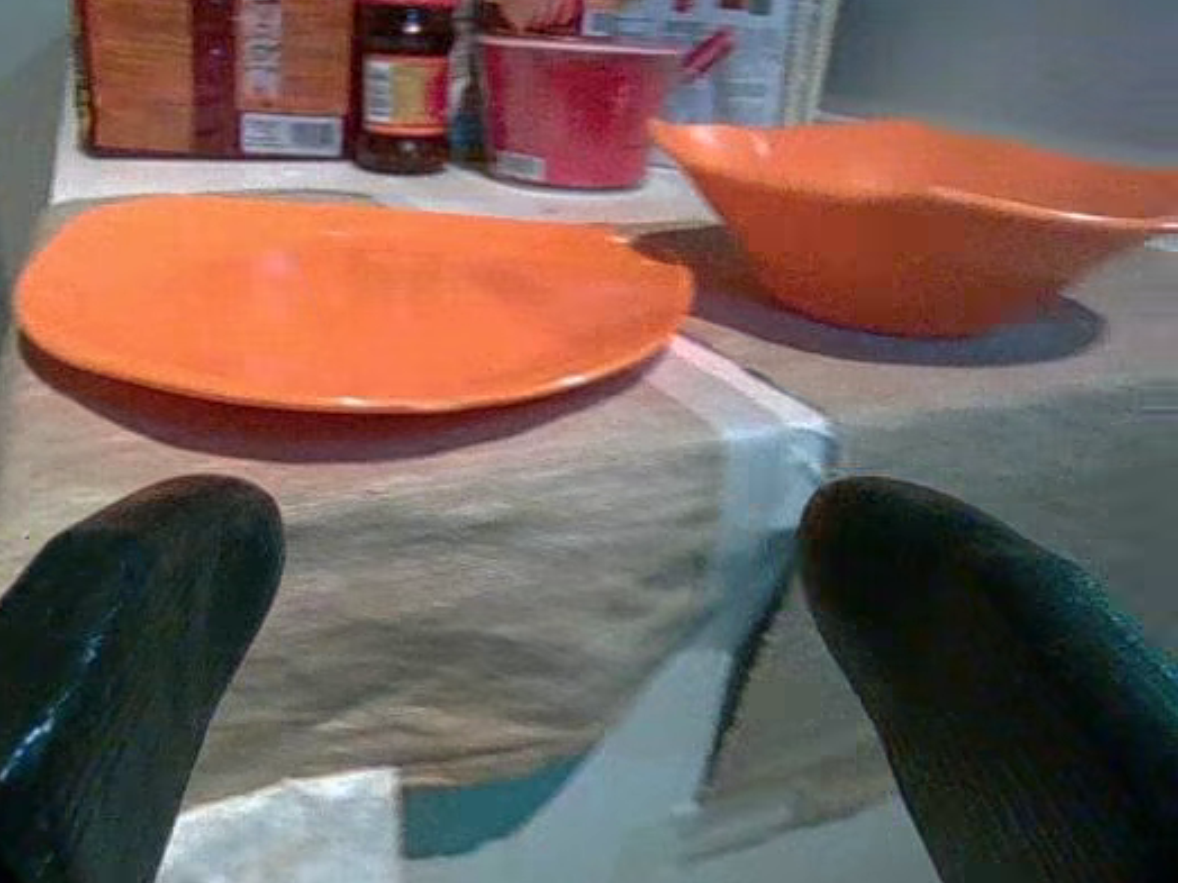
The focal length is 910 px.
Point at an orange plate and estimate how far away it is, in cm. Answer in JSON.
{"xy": [493, 297], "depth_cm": 33.6}
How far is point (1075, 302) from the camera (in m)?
0.360
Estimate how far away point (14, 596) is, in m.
0.070
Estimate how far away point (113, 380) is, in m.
0.248
